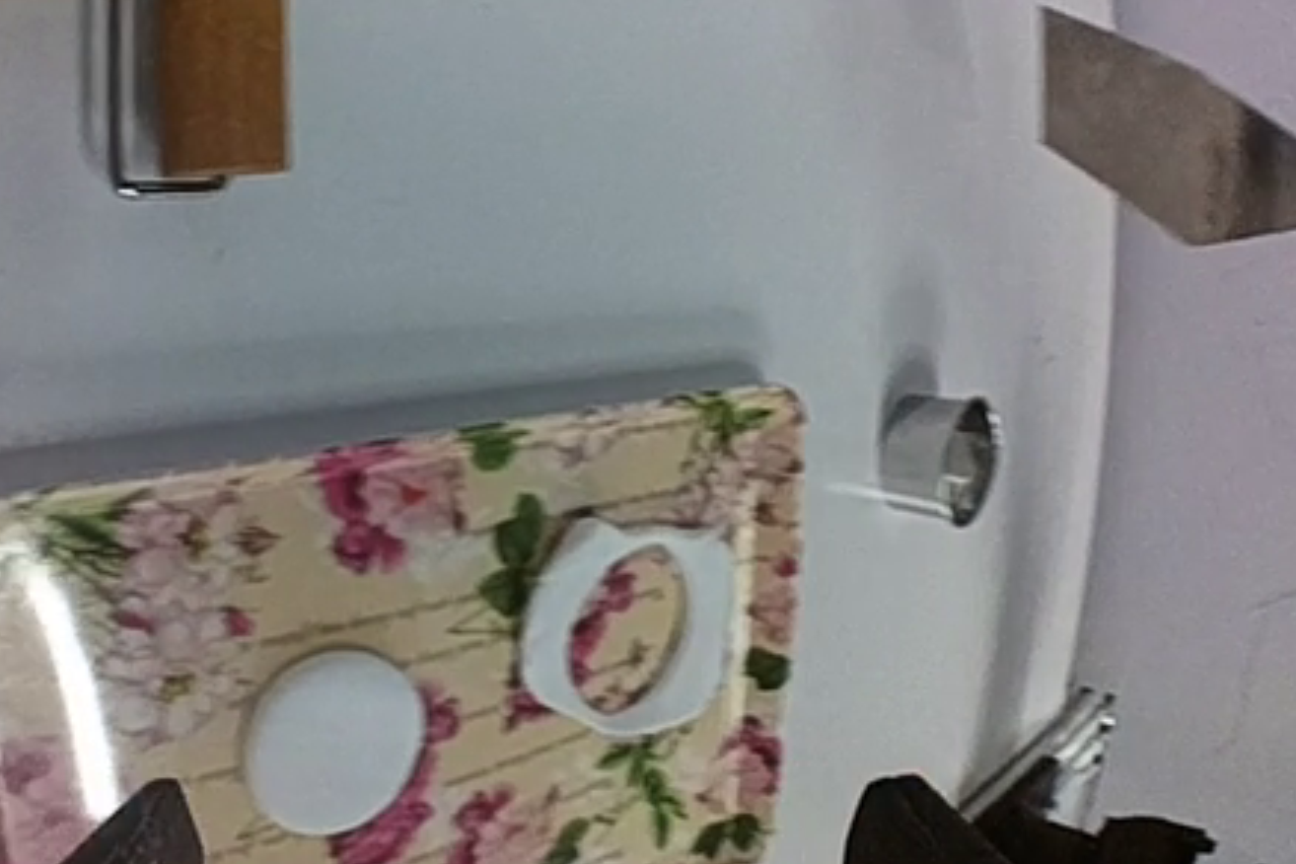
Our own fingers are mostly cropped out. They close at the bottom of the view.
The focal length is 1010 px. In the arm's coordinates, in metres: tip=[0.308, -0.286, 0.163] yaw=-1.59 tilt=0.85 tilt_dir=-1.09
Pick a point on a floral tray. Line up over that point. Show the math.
Floral tray: pixel (110, 622)
Going straight down, the gripper lands at: (60, 521)
Error right in the image ≈ 0.009 m
Error up in the image ≈ -0.026 m
Image right, in the arm's axes = (cos(yaw), sin(yaw)) = (cos(-1.59), sin(-1.59)) = (-0.019, -1.000)
Image up, in the arm's axes = (-sin(yaw), cos(yaw)) = (1.000, -0.019)
Move = error right × image right + error up × image up = 0.009 × (-0.019, -1.000) + (-0.026) × (1.000, -0.019) = (-0.026, -0.009) m
Goal = tip + move = (0.308, -0.286) + (-0.026, -0.009) = (0.282, -0.295) m
Distance to move = √((-0.026)² + (-0.009)²) = 0.028 m
Lined up before the move (within 0.02 m)? 0.028 ≥ 0.02, so no
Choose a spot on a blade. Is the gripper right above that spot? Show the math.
Blade: pixel (1131, 116)
Going straight down, the gripper lands at: (60, 521)
Error right in the image ≈ 0.365 m
Error up in the image ≈ 0.114 m
Image right, in the arm's axes = (cos(yaw), sin(yaw)) = (cos(-1.59), sin(-1.59)) = (-0.019, -1.000)
Image up, in the arm's axes = (-sin(yaw), cos(yaw)) = (1.000, -0.019)
Move = error right × image right + error up × image up = 0.365 × (-0.019, -1.000) + 0.114 × (1.000, -0.019) = (0.107, -0.367) m
Goal = tip + move = (0.308, -0.286) + (0.107, -0.367) = (0.415, -0.653) m
Distance to move = √(0.107² + (-0.367)²) = 0.382 m
Lined up (within 0.02 m)? 0.382 ≥ 0.02, so no
